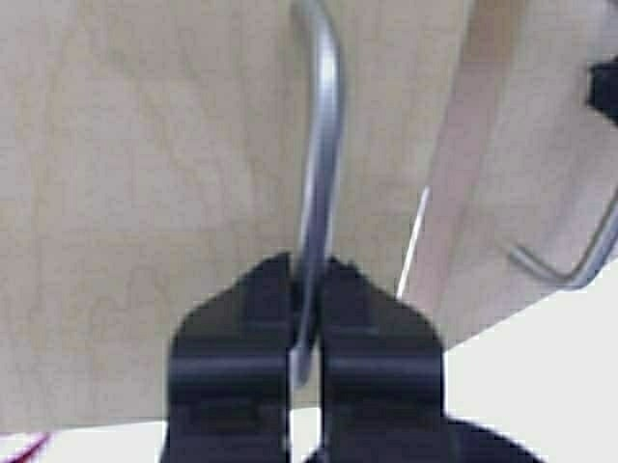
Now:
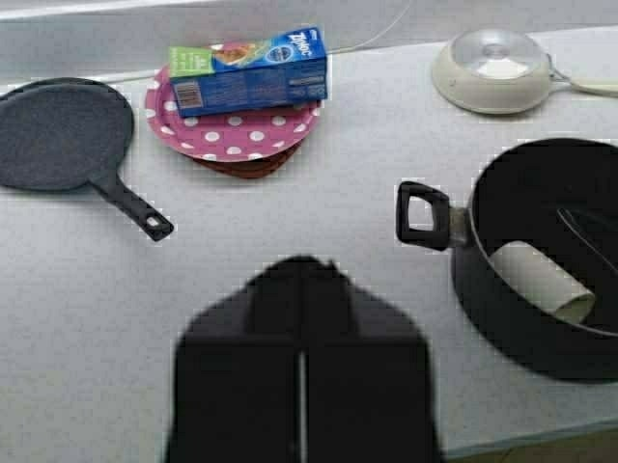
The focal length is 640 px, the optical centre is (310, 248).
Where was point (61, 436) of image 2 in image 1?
out of view
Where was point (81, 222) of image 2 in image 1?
out of view
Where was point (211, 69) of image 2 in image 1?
out of view
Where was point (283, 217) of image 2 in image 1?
out of view
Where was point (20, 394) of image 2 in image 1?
out of view
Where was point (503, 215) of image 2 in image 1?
out of view
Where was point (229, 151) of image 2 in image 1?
out of view
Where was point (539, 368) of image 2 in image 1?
out of view
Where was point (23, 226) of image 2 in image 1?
out of view
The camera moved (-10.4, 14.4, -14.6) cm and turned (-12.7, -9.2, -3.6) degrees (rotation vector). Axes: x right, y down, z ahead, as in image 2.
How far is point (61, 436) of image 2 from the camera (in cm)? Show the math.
Same point in image 1: out of view, so can't triangulate
Depth ~ 53.5 cm
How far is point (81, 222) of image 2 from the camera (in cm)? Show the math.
Same point in image 1: out of view, so can't triangulate
Depth ~ 66.8 cm
